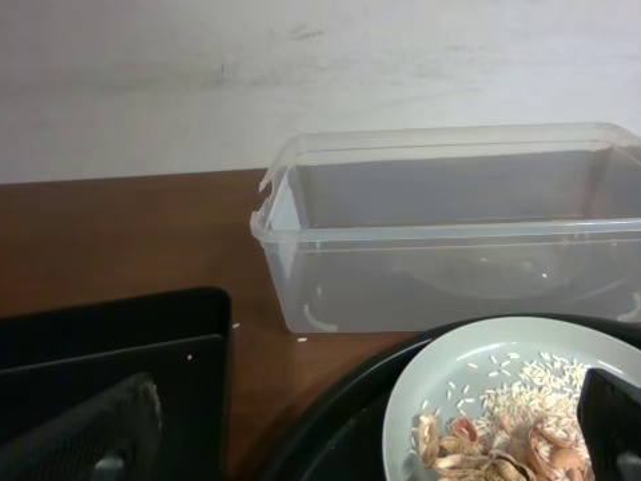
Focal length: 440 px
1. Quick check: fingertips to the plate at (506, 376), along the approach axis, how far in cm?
about 14.7cm
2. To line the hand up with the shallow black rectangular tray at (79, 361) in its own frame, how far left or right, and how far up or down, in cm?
left 21.7cm / down 14.8cm
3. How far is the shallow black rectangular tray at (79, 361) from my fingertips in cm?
about 31.6cm
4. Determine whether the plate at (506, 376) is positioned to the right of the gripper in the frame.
yep
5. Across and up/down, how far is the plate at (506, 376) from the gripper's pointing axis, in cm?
right 8.9cm / down 13.3cm
